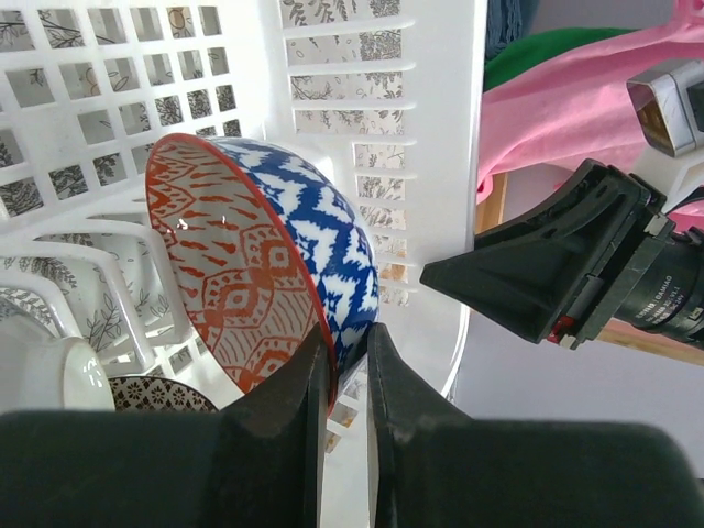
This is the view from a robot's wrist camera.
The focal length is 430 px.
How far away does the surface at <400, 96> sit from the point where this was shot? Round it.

0.23 metres

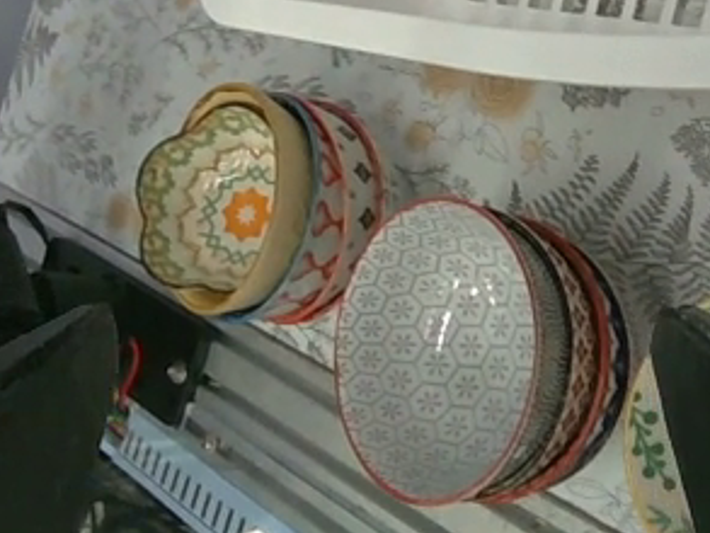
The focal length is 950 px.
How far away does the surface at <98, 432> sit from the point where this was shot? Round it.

0.14 metres

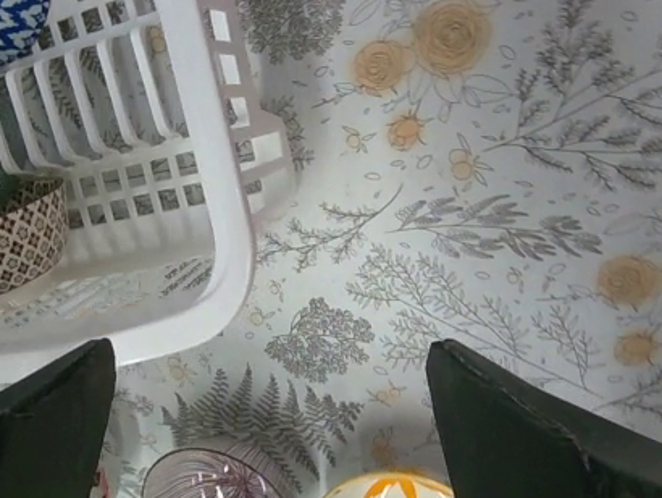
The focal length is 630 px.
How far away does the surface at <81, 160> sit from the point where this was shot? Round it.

0.38 metres

